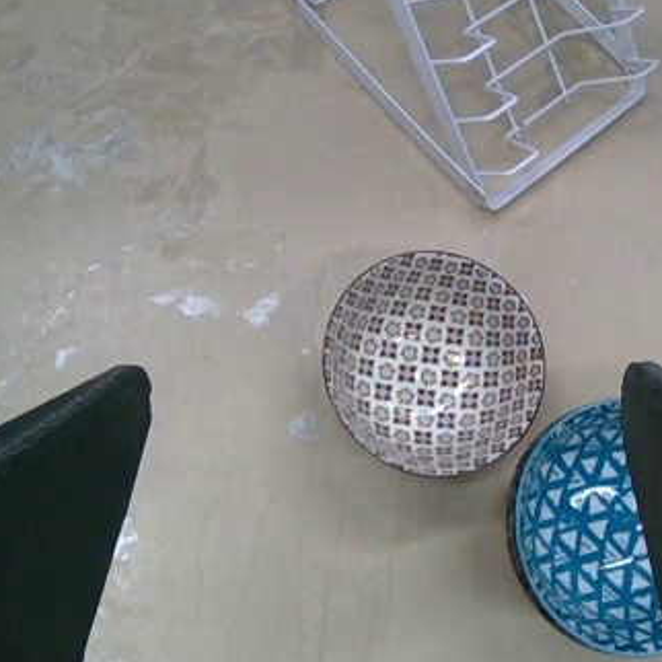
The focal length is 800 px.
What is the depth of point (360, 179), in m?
0.50
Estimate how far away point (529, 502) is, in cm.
40.6
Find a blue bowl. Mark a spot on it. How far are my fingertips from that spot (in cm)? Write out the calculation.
Where the fingertips would meet: at (383, 382), depth ≈ 14.8 cm
Blue bowl: at (578, 558), depth ≈ 41.4 cm
Ahead = object depth − fingertip depth = 41.4 − 14.8 = 26.6 cm
Right of the fingertips ≈ 8.7 cm
Down from the fingertips ≈ 13.6 cm
Distance = √(ahead² + right² + down²) = √(26.6² + 8.7² + 13.6²) = 31.1 cm
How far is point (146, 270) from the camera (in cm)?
45.2
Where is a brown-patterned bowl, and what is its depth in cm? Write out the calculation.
Pixel: (432, 354)
Opposite edges: (433, 251), (433, 475)
Apparent size = 475 − 251 = 224 px
True size ≈ 11.5 cm
Depth = focal length × true size ÷ apparent size = 800 × 11.5 ÷ 224 = 41.1 cm
